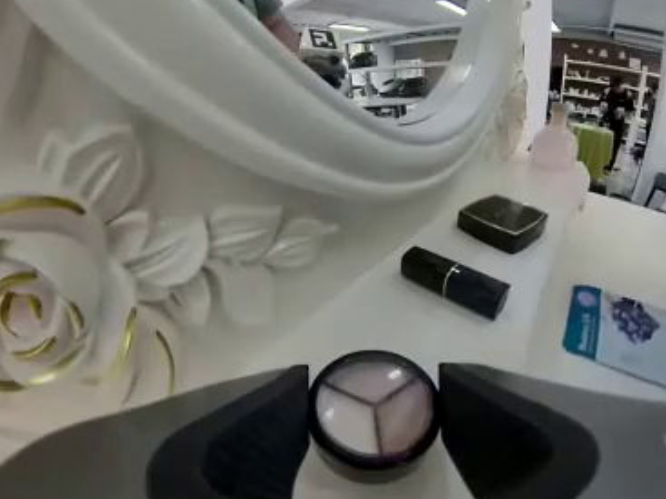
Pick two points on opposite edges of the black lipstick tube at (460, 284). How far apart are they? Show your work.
True size ≈ 7.4 cm
Endpoints: (401, 259), (503, 303)
Apparent size = √((503 − 401)² + (303 − 259)²) = 111 px
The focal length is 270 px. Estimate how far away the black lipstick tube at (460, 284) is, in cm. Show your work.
Distance from the camera = focal length × true size ÷ apparent size = 270 × 7.4 ÷ 111 = 18.0 cm
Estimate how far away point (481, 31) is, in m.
0.29
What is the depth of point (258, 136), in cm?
9.7
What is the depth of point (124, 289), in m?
0.08
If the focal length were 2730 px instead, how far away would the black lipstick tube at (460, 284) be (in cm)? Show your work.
Distance from the camera = focal length × true size ÷ apparent size = 2730 × 7.4 ÷ 111 = 182.0 cm
